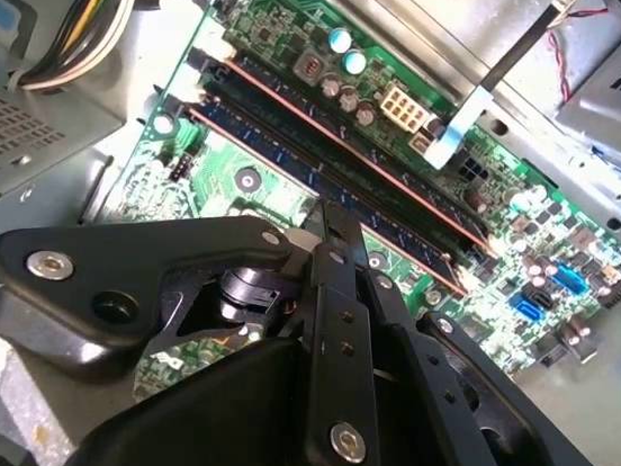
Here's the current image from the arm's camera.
est. distance the spot at pixel column 356, row 259 to the spot at pixel column 318, row 379 (millimeters) ... 65
nearer of the spot at pixel column 424, row 303 and the spot at pixel column 523, row 23 ... spot at pixel column 523, row 23
camera range to the spot at pixel column 21, row 314 (millimeters) ... 63
the spot at pixel column 443, row 50 or the spot at pixel column 318, row 379 in front ... spot at pixel column 318, row 379
real distance the spot at pixel column 443, row 50 to the spot at pixel column 523, row 23 (millimeters) ... 35
